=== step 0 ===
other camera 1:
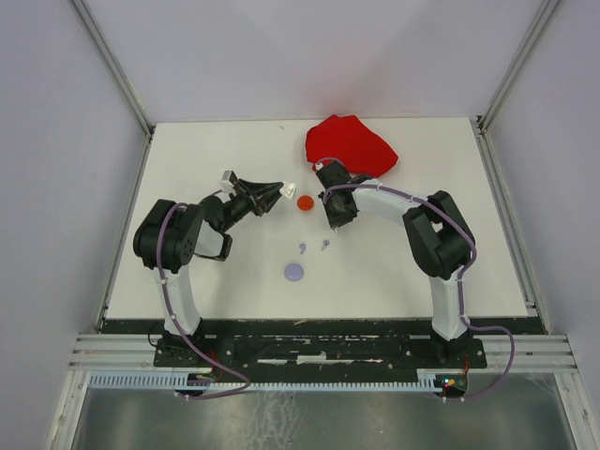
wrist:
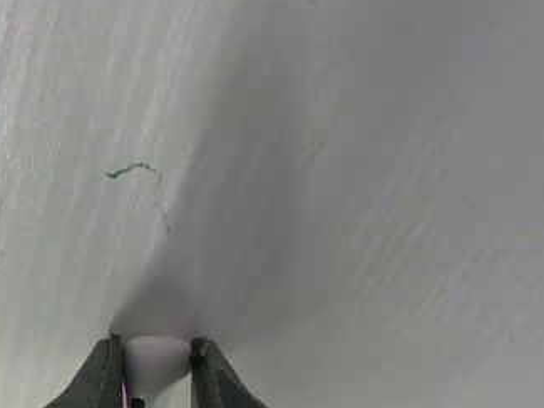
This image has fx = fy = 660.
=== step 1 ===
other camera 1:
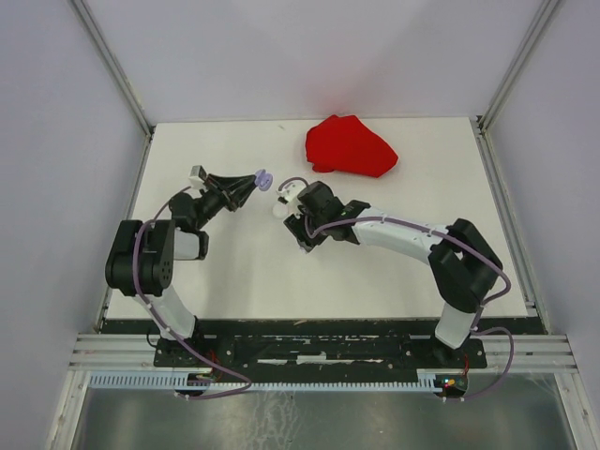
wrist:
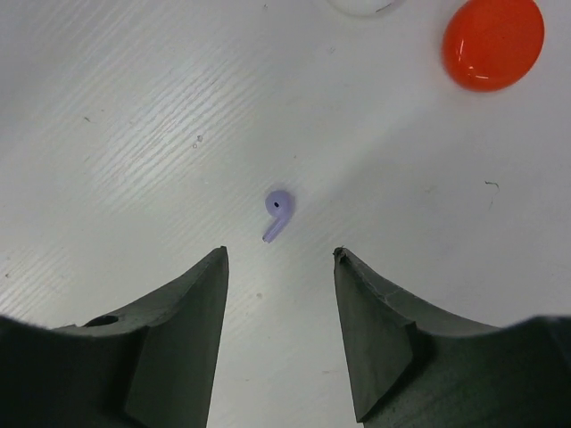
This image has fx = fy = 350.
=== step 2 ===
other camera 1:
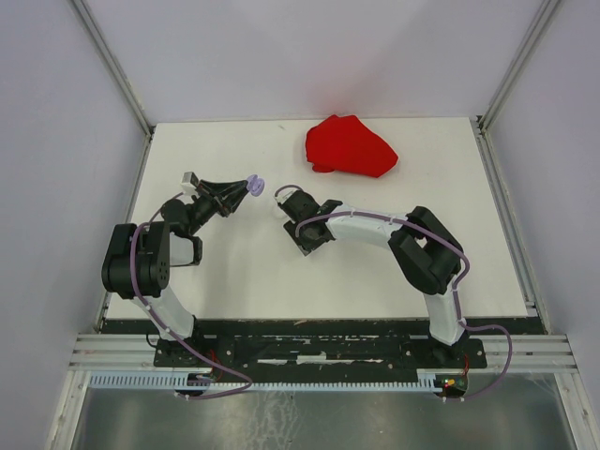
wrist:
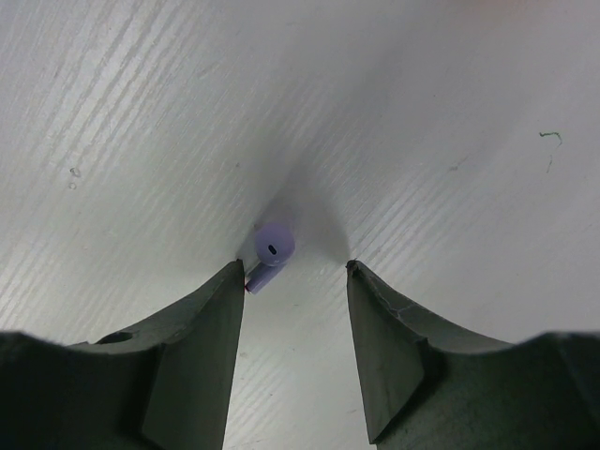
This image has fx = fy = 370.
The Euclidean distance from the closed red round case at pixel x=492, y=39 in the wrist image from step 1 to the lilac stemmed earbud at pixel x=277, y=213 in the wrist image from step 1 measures 0.142 meters.
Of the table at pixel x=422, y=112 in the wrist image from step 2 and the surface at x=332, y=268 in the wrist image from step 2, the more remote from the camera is the surface at x=332, y=268 in the wrist image from step 2.
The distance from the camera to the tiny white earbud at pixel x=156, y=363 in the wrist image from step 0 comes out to 0.146 meters.
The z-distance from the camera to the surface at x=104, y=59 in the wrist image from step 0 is 0.123 meters.
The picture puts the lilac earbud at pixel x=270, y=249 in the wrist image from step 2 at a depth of 0.147 meters.
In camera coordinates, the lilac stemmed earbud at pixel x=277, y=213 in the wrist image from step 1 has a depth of 0.204 meters.
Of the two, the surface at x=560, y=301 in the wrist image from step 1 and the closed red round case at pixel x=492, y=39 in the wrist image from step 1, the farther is the surface at x=560, y=301 in the wrist image from step 1.
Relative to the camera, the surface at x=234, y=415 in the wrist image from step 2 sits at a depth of 0.189 meters.
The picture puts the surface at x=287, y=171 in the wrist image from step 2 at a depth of 0.135 meters.
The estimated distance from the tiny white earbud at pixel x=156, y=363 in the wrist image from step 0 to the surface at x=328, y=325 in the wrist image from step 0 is 0.040 meters.
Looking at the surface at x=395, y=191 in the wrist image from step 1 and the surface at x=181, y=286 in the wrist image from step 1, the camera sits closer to the surface at x=181, y=286 in the wrist image from step 1.
